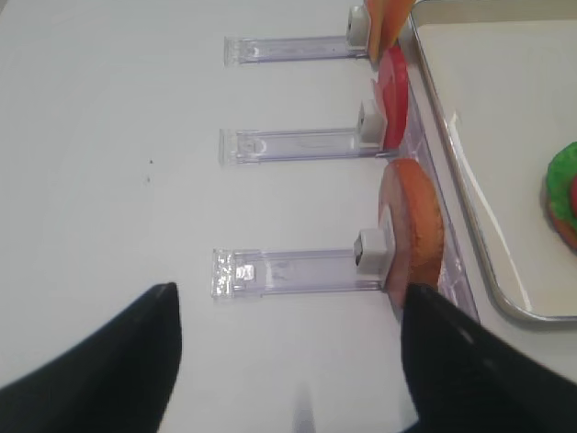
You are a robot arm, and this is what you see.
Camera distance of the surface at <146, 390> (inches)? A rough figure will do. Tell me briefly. It's about 4 inches away.
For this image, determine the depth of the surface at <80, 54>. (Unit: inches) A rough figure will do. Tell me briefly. The depth is 19 inches.
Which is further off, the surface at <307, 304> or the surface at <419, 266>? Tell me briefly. The surface at <307, 304>.
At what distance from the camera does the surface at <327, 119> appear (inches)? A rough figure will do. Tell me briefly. That's 17 inches.
